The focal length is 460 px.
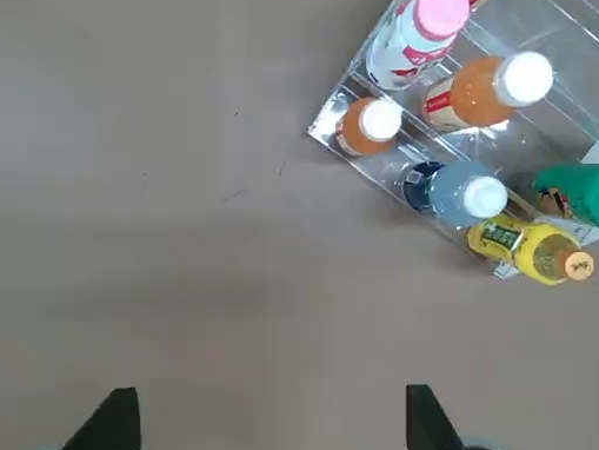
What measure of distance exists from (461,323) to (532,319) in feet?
0.346

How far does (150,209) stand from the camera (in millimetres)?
653

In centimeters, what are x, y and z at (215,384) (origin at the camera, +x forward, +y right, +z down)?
(68.6, -12.6, 24.1)

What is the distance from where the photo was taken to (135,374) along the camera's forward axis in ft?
2.244

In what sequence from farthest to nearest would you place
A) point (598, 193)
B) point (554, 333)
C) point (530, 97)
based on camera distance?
1. point (554, 333)
2. point (598, 193)
3. point (530, 97)

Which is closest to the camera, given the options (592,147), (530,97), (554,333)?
(530,97)

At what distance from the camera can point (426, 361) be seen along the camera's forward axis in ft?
2.231

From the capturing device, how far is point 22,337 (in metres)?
0.678

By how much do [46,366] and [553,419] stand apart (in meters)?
0.778

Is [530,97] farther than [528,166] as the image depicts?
No

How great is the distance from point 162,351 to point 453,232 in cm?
46.3

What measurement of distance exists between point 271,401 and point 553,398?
0.431 metres

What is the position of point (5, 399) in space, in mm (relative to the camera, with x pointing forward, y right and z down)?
(690, -449, 267)

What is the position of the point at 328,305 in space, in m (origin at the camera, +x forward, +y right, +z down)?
(0.670, 0.043, 0.119)

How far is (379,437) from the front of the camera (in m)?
0.696

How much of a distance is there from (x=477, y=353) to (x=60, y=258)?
0.632 metres

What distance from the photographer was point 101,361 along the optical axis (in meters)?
0.682

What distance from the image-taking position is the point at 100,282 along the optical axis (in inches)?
26.24

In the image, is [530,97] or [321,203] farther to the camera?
[321,203]

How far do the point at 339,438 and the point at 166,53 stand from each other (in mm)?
619

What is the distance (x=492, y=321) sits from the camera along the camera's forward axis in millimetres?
672

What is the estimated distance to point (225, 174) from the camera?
2.122 feet

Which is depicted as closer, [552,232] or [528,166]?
[552,232]
